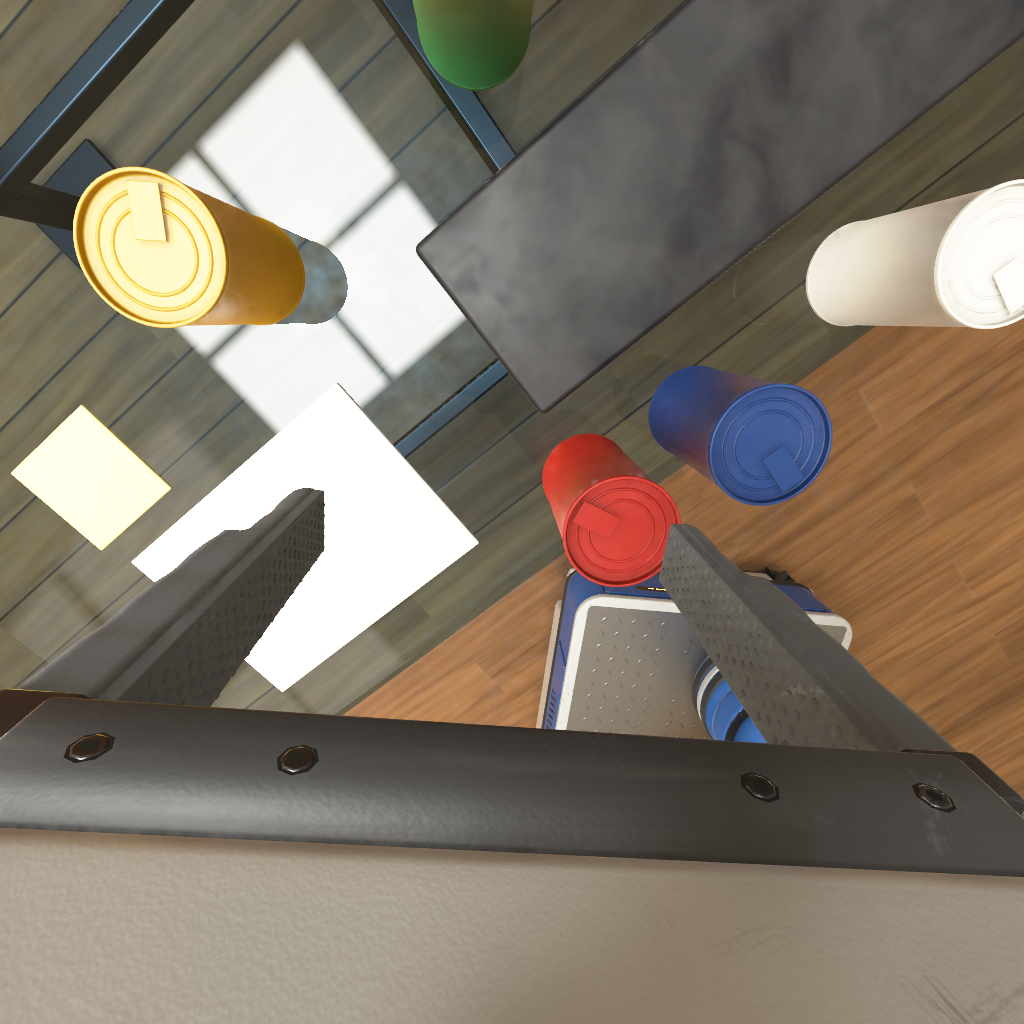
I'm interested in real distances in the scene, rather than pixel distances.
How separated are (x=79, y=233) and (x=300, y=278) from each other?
5.03 inches

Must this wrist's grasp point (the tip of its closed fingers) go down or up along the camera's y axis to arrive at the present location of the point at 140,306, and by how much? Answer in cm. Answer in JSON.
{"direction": "up", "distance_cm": 10.8}

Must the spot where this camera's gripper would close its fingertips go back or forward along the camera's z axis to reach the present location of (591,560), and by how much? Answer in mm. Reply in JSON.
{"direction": "forward", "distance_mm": 112}

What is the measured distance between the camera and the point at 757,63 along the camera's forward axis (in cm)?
32.8

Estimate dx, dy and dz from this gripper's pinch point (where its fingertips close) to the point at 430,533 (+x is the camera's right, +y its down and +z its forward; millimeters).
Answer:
(-59, 8, 222)

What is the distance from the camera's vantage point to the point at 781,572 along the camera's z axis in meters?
1.24

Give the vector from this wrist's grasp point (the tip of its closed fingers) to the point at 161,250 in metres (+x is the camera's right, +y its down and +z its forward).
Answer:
(-0.159, -0.132, 0.049)

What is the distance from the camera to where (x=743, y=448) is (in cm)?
30.2

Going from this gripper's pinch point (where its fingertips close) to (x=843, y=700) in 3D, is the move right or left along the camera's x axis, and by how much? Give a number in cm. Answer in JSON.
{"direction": "right", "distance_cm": 7.2}

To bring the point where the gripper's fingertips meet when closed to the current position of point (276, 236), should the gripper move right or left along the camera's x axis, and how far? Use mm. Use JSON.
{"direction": "left", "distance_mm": 138}

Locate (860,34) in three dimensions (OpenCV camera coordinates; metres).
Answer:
(0.207, -0.283, 0.325)

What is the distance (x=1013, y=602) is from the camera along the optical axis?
135.5 cm

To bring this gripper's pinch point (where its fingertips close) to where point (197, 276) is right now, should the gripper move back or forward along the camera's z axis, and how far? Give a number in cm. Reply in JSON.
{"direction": "forward", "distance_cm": 5.3}

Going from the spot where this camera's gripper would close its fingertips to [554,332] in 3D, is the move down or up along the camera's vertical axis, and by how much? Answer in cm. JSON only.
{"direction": "up", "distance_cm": 13.1}

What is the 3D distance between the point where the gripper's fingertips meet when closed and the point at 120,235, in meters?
0.23

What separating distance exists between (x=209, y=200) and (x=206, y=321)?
0.183 ft

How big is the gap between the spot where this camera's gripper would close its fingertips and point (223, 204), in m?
0.23

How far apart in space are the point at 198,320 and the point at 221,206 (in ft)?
0.20

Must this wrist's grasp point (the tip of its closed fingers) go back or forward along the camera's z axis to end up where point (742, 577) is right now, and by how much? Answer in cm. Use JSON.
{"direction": "back", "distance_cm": 4.4}

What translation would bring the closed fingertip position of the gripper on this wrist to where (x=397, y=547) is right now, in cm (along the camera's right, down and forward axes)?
(-8.5, 1.9, 22.5)
